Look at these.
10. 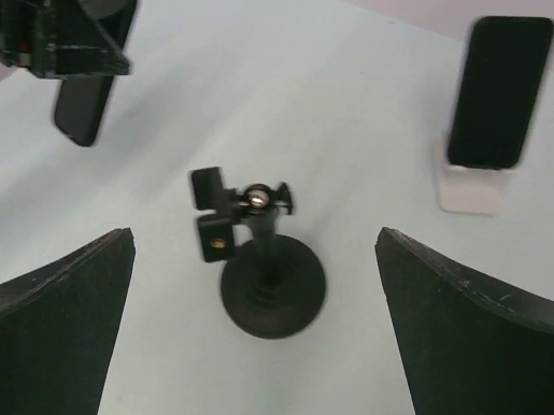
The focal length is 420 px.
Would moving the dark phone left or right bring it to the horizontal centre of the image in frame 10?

left

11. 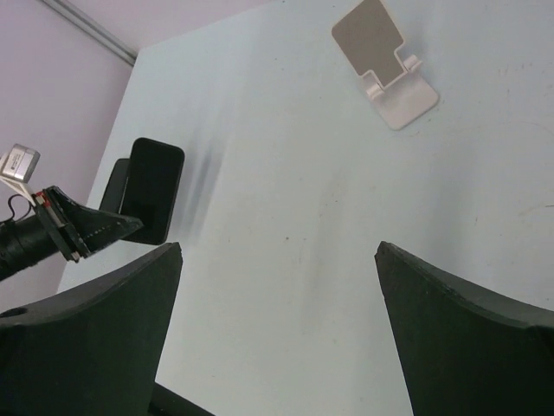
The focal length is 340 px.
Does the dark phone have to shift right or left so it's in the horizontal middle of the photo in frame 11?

right

